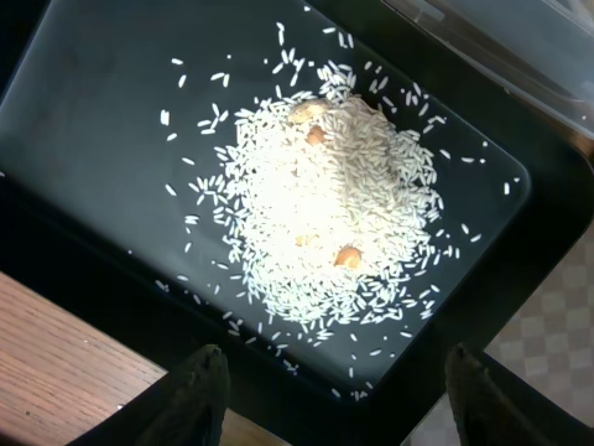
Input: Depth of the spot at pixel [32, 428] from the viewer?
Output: 10.3 inches
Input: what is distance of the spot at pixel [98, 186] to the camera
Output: 8.6 inches
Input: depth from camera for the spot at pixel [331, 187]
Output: 7.9 inches
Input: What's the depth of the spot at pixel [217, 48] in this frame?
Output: 7.8 inches
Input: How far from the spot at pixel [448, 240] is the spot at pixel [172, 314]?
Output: 6.0 inches
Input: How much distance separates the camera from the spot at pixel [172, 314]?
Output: 8.8 inches
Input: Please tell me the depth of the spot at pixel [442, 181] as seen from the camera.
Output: 7.9 inches
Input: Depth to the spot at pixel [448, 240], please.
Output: 8.1 inches
